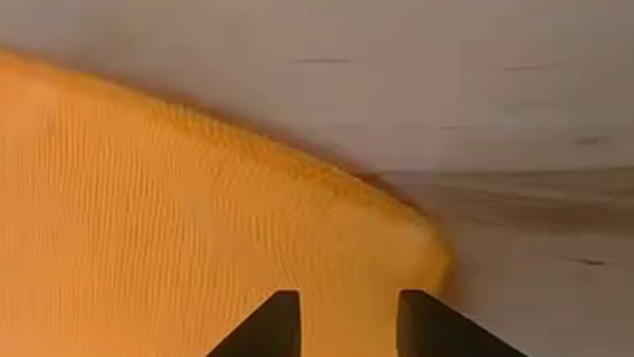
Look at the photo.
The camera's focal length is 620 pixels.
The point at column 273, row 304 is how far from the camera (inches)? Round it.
4 inches
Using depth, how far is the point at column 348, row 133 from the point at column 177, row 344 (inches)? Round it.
3 inches
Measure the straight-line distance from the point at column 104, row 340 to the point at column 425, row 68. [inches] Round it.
5 inches
